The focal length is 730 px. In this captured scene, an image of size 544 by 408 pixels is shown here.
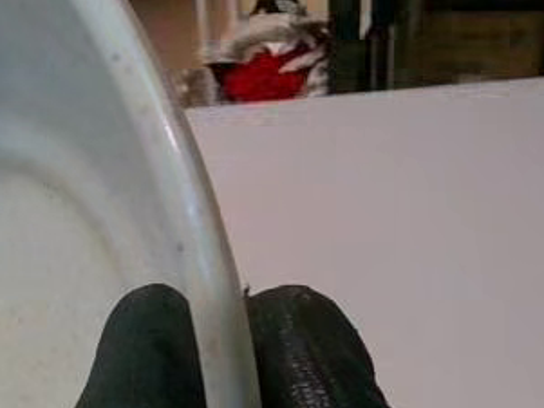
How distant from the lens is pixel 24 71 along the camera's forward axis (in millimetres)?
103

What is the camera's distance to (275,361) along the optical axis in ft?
0.237

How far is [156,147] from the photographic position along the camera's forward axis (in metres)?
0.068

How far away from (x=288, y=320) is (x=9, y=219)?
64mm

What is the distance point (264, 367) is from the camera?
0.238 feet

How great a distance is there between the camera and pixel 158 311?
7.4 cm

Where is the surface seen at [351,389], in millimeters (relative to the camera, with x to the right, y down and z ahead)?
(8, 18, 71)

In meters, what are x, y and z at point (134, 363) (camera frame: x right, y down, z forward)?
(-0.013, 0.015, 0.067)

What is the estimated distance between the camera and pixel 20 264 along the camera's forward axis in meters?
0.120

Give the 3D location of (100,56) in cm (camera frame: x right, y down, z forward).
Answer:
(-1.6, -1.4, 6.9)

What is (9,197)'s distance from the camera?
118 mm

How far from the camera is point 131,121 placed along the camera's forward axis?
0.068 meters

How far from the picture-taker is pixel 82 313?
113 millimetres
